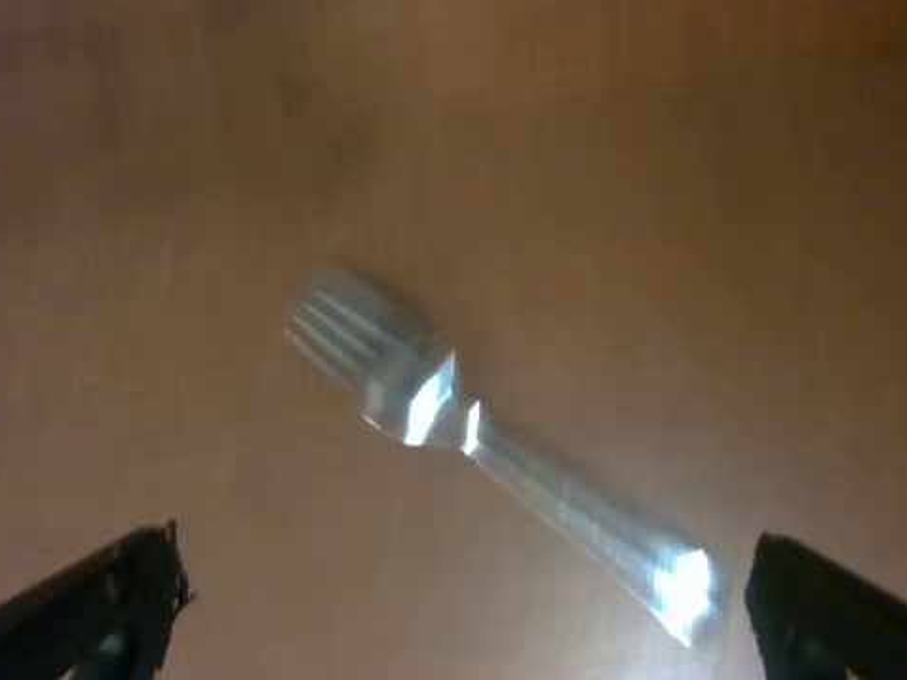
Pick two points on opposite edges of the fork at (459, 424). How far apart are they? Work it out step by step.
Physical size ≈ 18.8 cm
Endpoints: (303, 298), (711, 626)
Size in pixels = √((711 − 303)² + (626 − 298)²) = 523 px
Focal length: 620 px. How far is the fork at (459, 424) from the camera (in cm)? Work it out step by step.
Distance from the camera = focal length × physical size ÷ size in pixels = 620 × 18.8 ÷ 523 = 22.3 cm
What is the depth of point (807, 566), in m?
0.080
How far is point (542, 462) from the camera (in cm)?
21.8
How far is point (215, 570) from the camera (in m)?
0.209
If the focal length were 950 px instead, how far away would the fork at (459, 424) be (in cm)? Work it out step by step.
Distance from the camera = focal length × physical size ÷ size in pixels = 950 × 18.8 ÷ 523 = 34.1 cm
